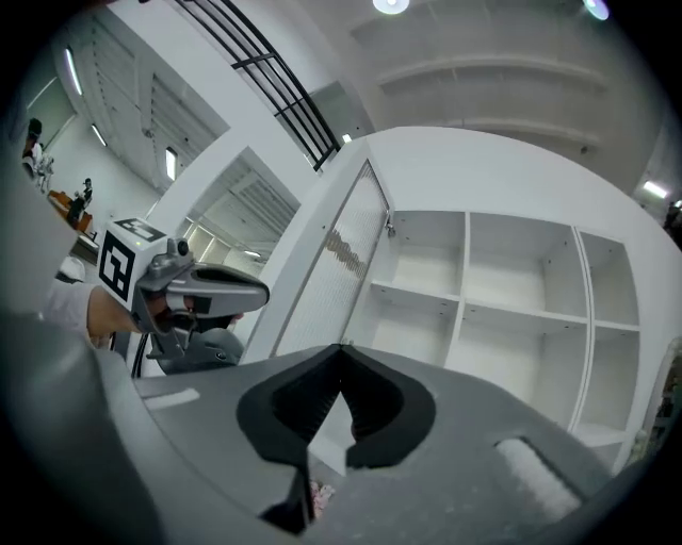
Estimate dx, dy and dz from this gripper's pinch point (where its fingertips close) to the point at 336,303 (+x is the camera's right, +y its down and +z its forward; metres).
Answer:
(-0.006, 0.029, 0.271)

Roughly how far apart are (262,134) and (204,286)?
5.360ft

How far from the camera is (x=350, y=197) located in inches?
14.29

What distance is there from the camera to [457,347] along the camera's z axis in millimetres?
472

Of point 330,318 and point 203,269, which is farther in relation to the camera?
point 330,318

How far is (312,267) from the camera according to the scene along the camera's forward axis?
1.000 feet

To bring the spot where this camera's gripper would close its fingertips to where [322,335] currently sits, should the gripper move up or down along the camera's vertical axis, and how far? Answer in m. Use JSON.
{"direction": "down", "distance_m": 0.099}

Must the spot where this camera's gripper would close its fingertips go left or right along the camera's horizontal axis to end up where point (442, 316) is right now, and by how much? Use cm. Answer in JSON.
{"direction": "right", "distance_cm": 38.6}

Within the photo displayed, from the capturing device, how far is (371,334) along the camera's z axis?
602mm

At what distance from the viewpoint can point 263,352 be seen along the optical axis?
232 mm

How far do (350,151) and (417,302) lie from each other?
1.979 metres

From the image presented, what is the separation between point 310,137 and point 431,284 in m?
2.189

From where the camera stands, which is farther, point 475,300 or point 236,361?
point 236,361

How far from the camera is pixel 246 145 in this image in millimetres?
1013

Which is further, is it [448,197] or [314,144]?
[314,144]

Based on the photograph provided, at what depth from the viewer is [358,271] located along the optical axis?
0.437 meters

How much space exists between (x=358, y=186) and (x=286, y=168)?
4.459 feet

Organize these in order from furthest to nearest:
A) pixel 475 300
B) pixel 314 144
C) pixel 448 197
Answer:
pixel 314 144, pixel 448 197, pixel 475 300

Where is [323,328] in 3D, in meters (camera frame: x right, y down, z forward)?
(-0.042, 0.134, 0.352)

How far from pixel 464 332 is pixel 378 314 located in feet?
1.099

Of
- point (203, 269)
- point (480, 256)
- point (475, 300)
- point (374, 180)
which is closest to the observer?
point (203, 269)

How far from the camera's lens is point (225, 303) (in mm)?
135

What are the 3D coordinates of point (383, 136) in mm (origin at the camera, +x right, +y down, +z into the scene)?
(483, -1555, 1538)

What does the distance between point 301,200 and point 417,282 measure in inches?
55.74

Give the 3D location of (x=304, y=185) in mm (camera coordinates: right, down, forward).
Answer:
(-396, -885, 1564)

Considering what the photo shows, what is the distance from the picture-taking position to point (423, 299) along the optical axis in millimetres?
443

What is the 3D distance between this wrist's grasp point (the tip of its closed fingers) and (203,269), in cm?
16.7
